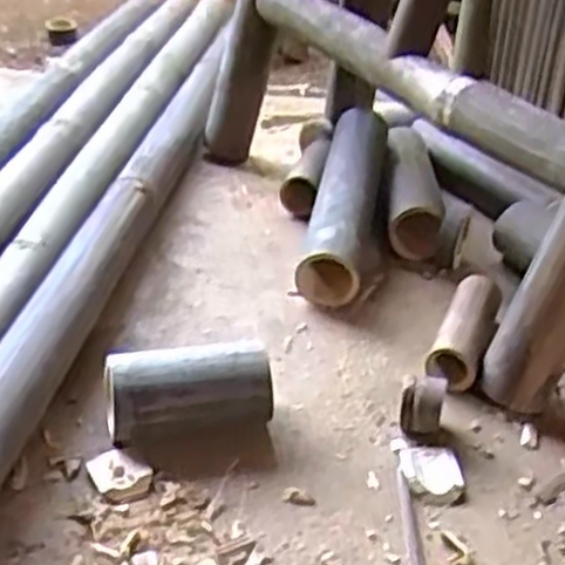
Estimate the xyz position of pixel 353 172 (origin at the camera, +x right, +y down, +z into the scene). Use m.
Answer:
(0.084, -0.130, 1.081)

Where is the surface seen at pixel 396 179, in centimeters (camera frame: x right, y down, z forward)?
(14.4, -12.8, 113.9)

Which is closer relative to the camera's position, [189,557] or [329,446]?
[189,557]

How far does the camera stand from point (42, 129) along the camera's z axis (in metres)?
1.19

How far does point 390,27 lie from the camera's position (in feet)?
3.29

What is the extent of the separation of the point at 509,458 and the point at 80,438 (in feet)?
1.28

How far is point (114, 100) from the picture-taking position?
4.214 feet

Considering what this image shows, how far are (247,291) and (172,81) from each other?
501mm

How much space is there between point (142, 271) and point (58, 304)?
0.16 meters

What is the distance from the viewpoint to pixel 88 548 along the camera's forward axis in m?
0.70

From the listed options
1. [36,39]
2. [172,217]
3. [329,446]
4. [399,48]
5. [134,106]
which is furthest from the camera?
[36,39]

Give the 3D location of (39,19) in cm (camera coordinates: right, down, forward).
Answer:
(-56.9, -61.5, 216.7)

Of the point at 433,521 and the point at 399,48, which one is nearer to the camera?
the point at 433,521

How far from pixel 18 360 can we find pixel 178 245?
1.087 ft

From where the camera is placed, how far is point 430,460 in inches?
31.66

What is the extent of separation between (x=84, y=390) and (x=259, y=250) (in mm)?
310

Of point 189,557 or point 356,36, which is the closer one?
point 189,557

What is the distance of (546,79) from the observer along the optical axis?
4.132 feet

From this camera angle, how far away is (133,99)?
50.76 inches

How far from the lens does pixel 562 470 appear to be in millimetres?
814

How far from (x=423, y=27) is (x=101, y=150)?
1.437ft

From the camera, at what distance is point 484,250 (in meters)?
1.12

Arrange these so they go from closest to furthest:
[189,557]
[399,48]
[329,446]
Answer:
[189,557] → [329,446] → [399,48]
